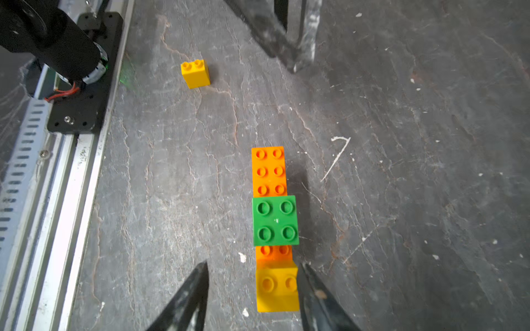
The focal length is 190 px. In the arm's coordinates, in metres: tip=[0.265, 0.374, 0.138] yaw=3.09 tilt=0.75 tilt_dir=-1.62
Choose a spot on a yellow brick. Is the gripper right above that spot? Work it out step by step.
Yellow brick: at (277, 286)
Where the gripper would land: (256, 253)
Offset right in the image ≈ 0.015 m
Offset up in the image ≈ -0.017 m
Image right, in the arm's axes = (cos(yaw), sin(yaw)) = (cos(3.09), sin(3.09)) = (-0.999, 0.052)
Image up, in the arm's axes = (-sin(yaw), cos(yaw)) = (-0.052, -0.999)
Move = offset right * image right + offset up * image up = 0.015 * (-0.999, 0.052) + (-0.017) * (-0.052, -0.999) = (-0.014, 0.018) m
Goal = tip + move = (0.265, 0.374) + (-0.014, 0.018) = (0.251, 0.392) m
Distance to move = sqrt((-0.014)^2 + 0.018^2) = 0.023 m
Lined up (within 0.02 m)? 0.023 >= 0.02, so no
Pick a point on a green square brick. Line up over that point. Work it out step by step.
Green square brick: at (275, 221)
Where the gripper would land: (256, 253)
Offset right in the image ≈ 0.014 m
Offset up in the image ≈ 0.024 m
Image right, in the arm's axes = (cos(yaw), sin(yaw)) = (cos(3.09), sin(3.09)) = (-0.999, 0.052)
Image up, in the arm's axes = (-sin(yaw), cos(yaw)) = (-0.052, -0.999)
Move = offset right * image right + offset up * image up = 0.014 * (-0.999, 0.052) + 0.024 * (-0.052, -0.999) = (-0.015, -0.023) m
Goal = tip + move = (0.265, 0.374) + (-0.015, -0.023) = (0.250, 0.351) m
Distance to move = sqrt((-0.015)^2 + (-0.023)^2) = 0.027 m
Lined up before moving (within 0.02 m)? 0.027 >= 0.02, so no
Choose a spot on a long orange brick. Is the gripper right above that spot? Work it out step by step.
Long orange brick: at (268, 169)
Where the gripper would land: (256, 253)
Offset right in the image ≈ 0.011 m
Offset up in the image ≈ 0.069 m
Image right, in the arm's axes = (cos(yaw), sin(yaw)) = (cos(3.09), sin(3.09)) = (-0.999, 0.052)
Image up, in the arm's axes = (-sin(yaw), cos(yaw)) = (-0.052, -0.999)
Move = offset right * image right + offset up * image up = 0.011 * (-0.999, 0.052) + 0.069 * (-0.052, -0.999) = (-0.015, -0.068) m
Goal = tip + move = (0.265, 0.374) + (-0.015, -0.068) = (0.250, 0.306) m
Distance to move = sqrt((-0.015)^2 + (-0.068)^2) = 0.070 m
Lined up (within 0.02 m)? 0.070 >= 0.02, so no
